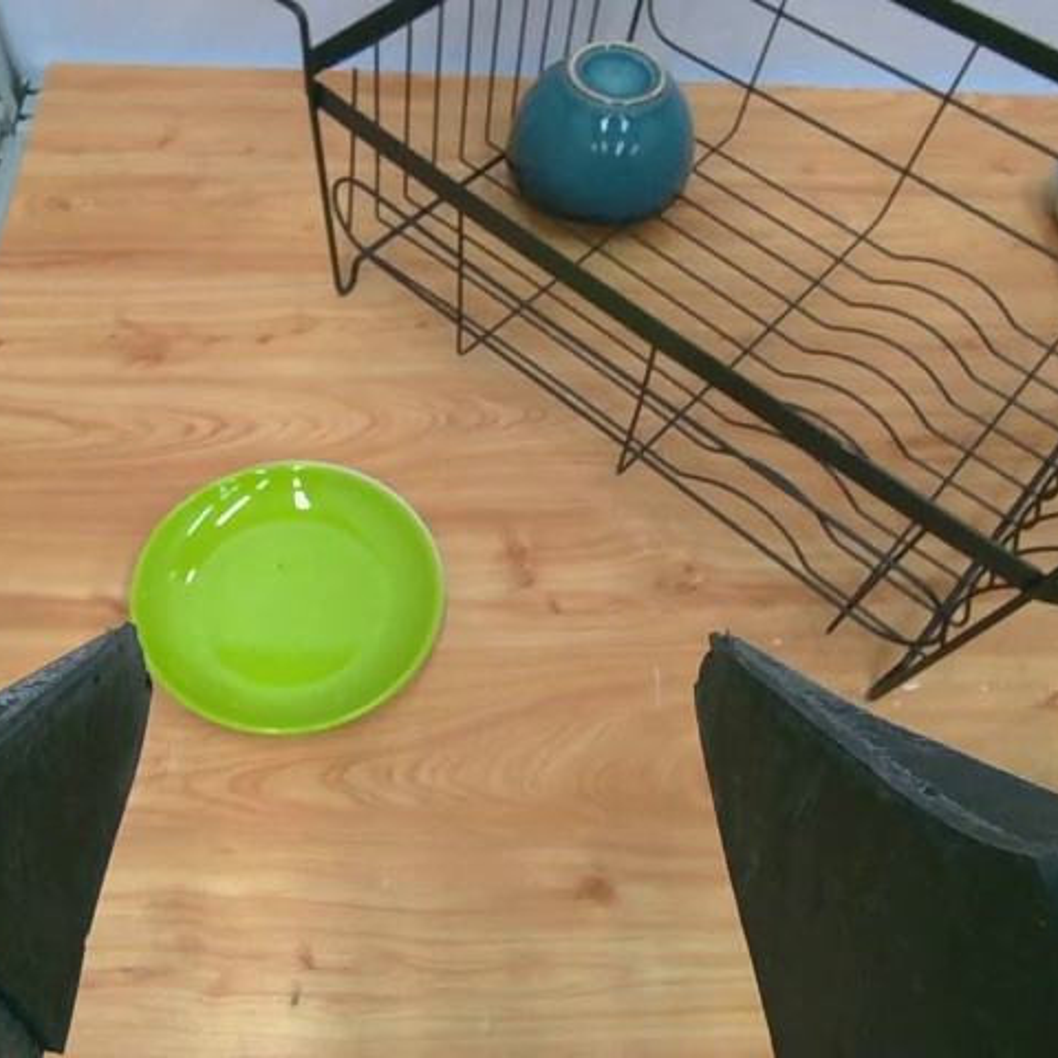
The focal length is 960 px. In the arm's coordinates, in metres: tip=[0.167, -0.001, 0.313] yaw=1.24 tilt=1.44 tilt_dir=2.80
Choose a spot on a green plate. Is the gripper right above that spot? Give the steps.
Green plate: pixel (287, 594)
Where the gripper would land: (406, 946)
Error right in the image ≈ -0.064 m
Error up in the image ≈ 0.164 m
Image right, in the arm's axes = (cos(yaw), sin(yaw)) = (cos(1.24), sin(1.24)) = (0.325, 0.946)
Image up, in the arm's axes = (-sin(yaw), cos(yaw)) = (-0.946, 0.325)
Move = error right × image right + error up × image up = -0.064 × (0.325, 0.946) + 0.164 × (-0.946, 0.325) = (-0.176, -0.007) m
Goal = tip + move = (0.167, -0.001) + (-0.176, -0.007) = (-0.009, -0.008) m
Length of the move = √((-0.176)² + (-0.007)²) = 0.176 m
Lined up (within 0.02 m)? 0.176 ≥ 0.02, so no
